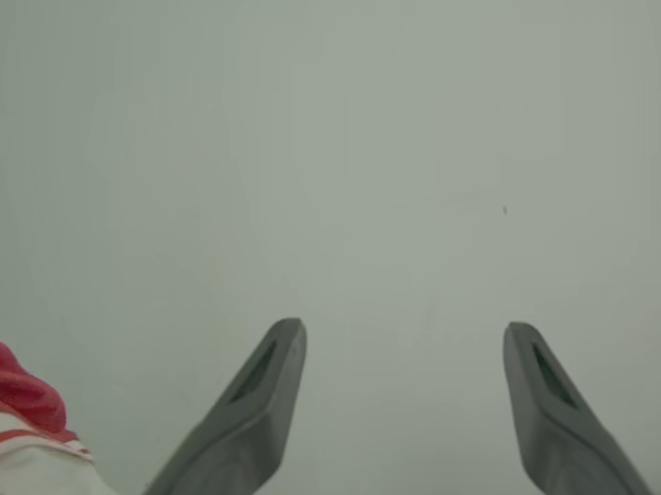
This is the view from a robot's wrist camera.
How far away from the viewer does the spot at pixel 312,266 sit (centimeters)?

59.6 cm

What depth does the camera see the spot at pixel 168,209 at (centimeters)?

63.8 cm

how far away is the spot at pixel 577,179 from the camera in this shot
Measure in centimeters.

49.9 cm

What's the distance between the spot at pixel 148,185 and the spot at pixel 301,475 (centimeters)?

40.5 cm

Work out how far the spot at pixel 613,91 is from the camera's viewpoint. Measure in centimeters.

47.9 cm

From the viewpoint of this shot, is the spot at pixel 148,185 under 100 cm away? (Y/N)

Y

